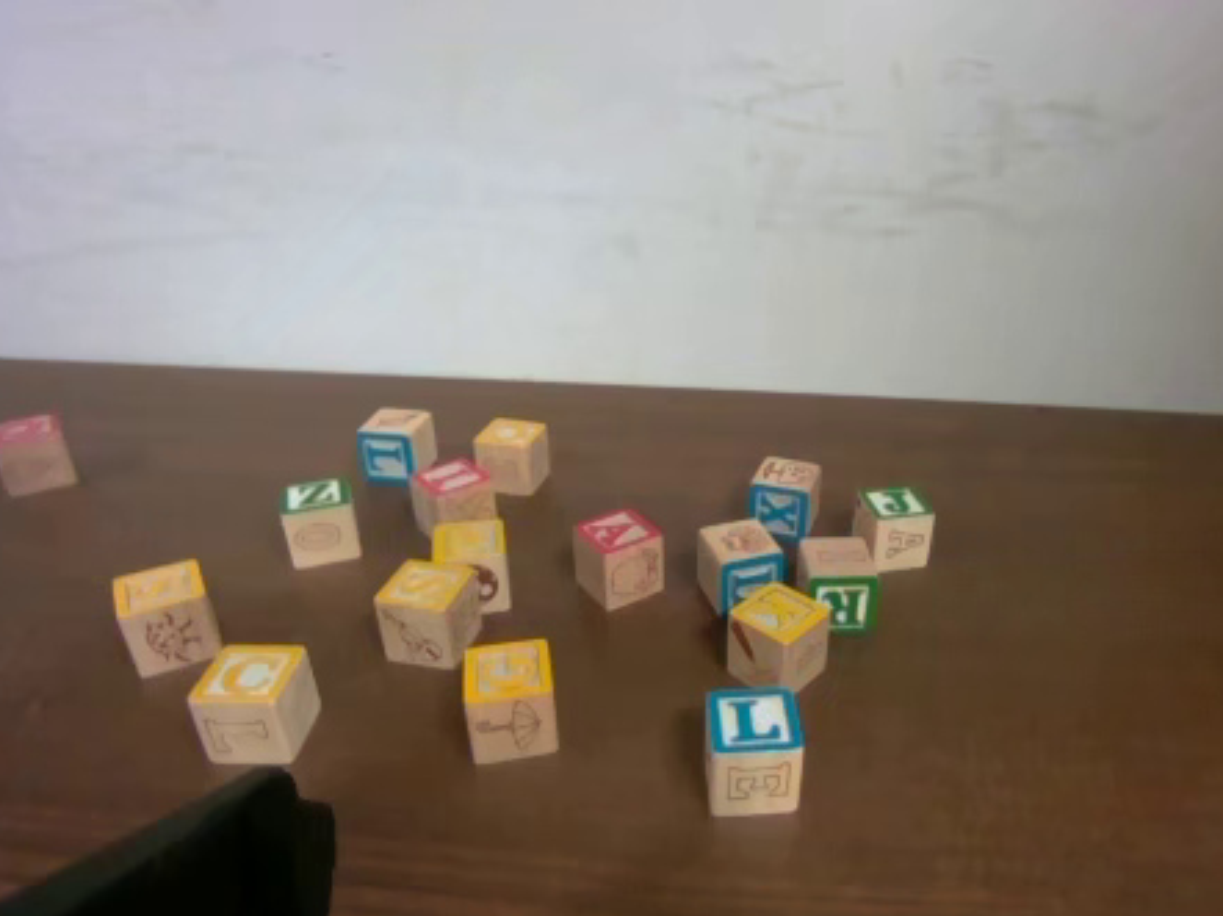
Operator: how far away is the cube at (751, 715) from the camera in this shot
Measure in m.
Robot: 0.310 metres
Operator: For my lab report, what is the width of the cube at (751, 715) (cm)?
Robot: 3.1 centimetres
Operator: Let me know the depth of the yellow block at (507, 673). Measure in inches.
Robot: 12.7 inches
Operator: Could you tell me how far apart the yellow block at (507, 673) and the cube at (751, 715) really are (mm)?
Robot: 90 millimetres
